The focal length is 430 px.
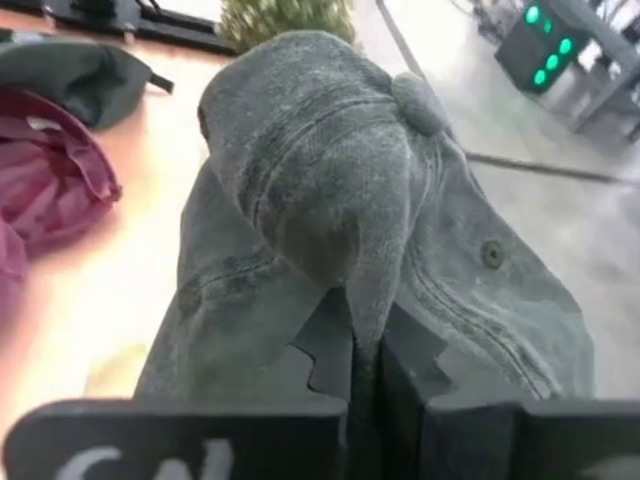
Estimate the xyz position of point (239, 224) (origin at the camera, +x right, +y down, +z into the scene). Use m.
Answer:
(-0.023, -0.004, 0.120)

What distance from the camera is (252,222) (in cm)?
10.9

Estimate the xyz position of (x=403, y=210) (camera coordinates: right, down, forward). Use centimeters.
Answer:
(1.8, -0.7, 9.6)

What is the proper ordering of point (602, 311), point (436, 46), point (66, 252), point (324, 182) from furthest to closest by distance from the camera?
point (436, 46) → point (602, 311) → point (66, 252) → point (324, 182)

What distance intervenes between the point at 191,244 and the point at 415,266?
0.210 feet

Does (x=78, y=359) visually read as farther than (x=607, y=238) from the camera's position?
No

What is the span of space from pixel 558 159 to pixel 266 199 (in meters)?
3.005

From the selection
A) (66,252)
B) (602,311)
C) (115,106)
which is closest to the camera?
(66,252)

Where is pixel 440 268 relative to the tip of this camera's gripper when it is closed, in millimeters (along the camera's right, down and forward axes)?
(25, -11, 3)

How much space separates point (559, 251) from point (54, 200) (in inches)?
87.13

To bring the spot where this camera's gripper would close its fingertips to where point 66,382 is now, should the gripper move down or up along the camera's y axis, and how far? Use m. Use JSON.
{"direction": "down", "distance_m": 0.098}

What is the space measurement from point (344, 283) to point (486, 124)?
2.821 meters

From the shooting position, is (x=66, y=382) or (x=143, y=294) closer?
(x=66, y=382)

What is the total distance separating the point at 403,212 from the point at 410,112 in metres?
0.030

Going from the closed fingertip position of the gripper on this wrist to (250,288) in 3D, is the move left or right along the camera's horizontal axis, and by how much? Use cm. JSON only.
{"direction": "left", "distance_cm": 2.5}

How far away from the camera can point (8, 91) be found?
42.9cm

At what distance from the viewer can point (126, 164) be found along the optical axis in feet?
1.646

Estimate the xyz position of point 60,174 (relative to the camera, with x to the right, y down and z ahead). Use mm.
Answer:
(-272, -69, 440)

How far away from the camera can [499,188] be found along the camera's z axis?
89.22 inches

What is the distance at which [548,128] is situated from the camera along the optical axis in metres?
2.900

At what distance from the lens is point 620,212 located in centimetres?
253.9

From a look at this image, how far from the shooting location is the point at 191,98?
0.614 meters

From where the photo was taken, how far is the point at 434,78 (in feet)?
9.173

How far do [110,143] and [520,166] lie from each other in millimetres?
2434

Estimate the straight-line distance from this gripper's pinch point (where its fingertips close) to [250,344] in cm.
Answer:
2.6

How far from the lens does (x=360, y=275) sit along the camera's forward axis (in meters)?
0.090
